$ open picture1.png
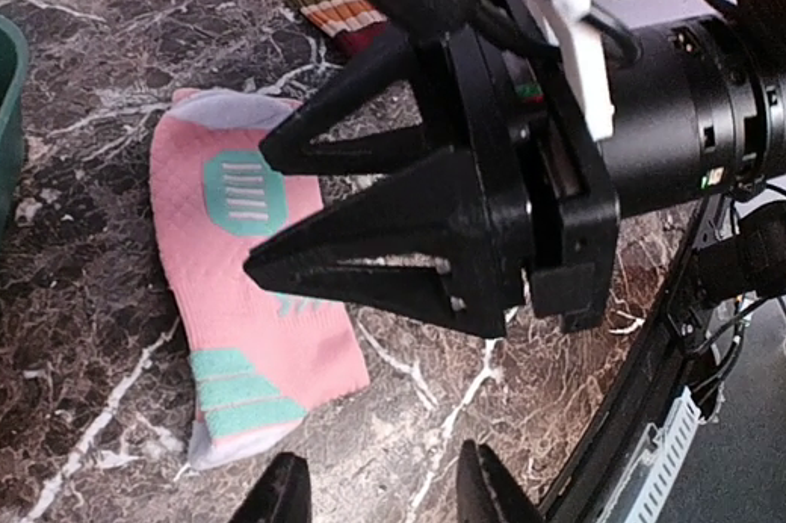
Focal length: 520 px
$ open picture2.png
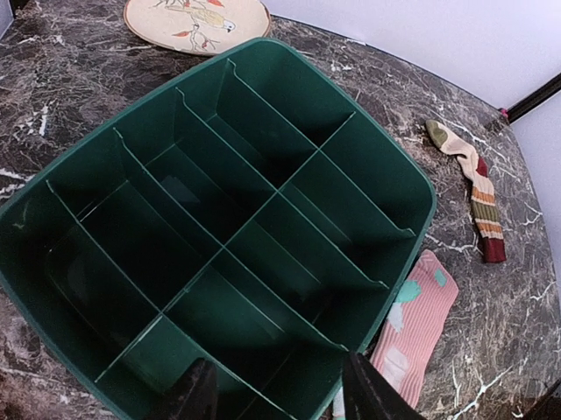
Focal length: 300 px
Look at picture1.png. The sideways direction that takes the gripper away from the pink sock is right.
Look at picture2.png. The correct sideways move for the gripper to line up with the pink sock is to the right.
